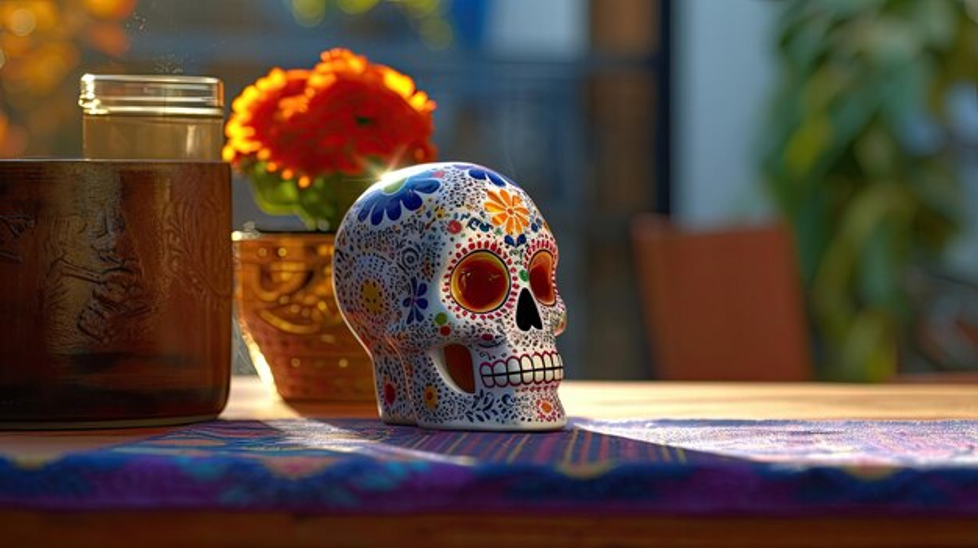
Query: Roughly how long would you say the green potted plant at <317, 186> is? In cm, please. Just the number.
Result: 19.8
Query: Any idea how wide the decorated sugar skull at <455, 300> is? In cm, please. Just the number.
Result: 10.4
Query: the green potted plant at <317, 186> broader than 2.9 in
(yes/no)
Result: Yes
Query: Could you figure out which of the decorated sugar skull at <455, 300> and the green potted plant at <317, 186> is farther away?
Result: green potted plant
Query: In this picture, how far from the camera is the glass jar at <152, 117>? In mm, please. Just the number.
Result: 1272
